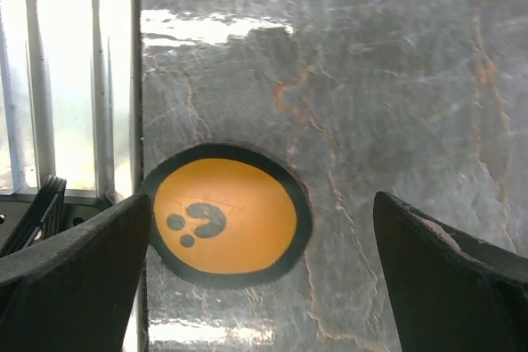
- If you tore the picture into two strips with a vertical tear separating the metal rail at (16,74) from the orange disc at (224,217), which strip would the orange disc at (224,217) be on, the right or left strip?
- Right
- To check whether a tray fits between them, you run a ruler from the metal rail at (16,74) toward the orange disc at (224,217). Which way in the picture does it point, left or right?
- Right
